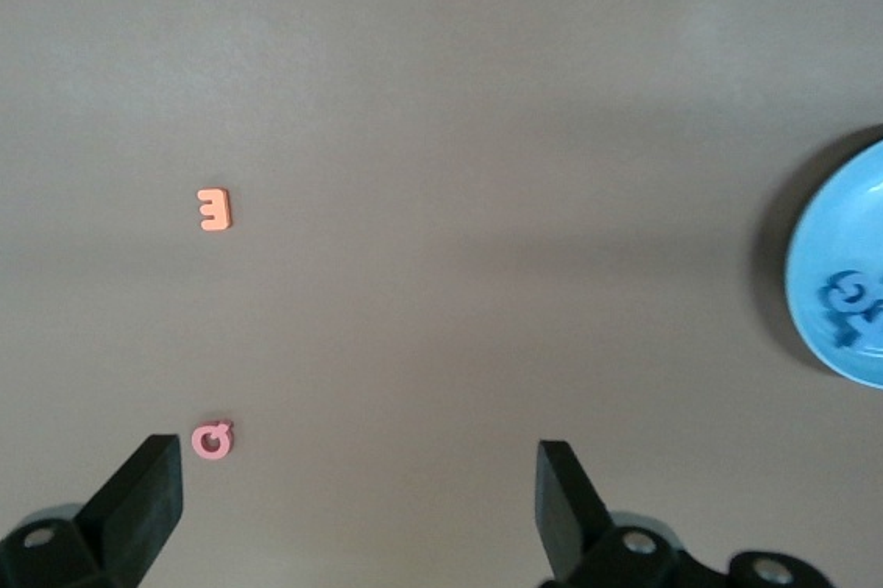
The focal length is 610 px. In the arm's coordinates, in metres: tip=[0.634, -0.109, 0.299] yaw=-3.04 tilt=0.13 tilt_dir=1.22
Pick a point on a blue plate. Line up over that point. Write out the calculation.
Blue plate: at (838, 269)
Where the gripper would land: (407, 239)
Error right in the image ≈ 0.323 m
Error up in the image ≈ -0.024 m
Image right, in the arm's axes = (cos(yaw), sin(yaw)) = (cos(-3.04), sin(-3.04)) = (-0.995, -0.101)
Image up, in the arm's axes = (-sin(yaw), cos(yaw)) = (0.101, -0.995)
Move = error right × image right + error up × image up = 0.323 × (-0.995, -0.101) + (-0.024) × (0.101, -0.995) = (-0.324, -0.009) m
New position = tip + move = (0.634, -0.109) + (-0.324, -0.009) = (0.310, -0.118) m
Distance to move = √((-0.324)² + (-0.009)²) = 0.324 m
Already lined up (within 0.02 m)? 0.324 ≥ 0.02, so no
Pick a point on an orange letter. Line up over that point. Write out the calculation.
Orange letter: at (217, 203)
Where the gripper would land: (407, 239)
Error right in the image ≈ -0.145 m
Error up in the image ≈ 0.031 m
Image right, in the arm's axes = (cos(yaw), sin(yaw)) = (cos(-3.04), sin(-3.04)) = (-0.995, -0.101)
Image up, in the arm's axes = (-sin(yaw), cos(yaw)) = (0.101, -0.995)
Move = error right × image right + error up × image up = -0.145 × (-0.995, -0.101) + 0.031 × (0.101, -0.995) = (0.147, -0.016) m
New position = tip + move = (0.634, -0.109) + (0.147, -0.016) = (0.781, -0.125) m
Distance to move = √(0.147² + (-0.016)²) = 0.148 m
Already lined up (within 0.02 m)? 0.148 ≥ 0.02, so no
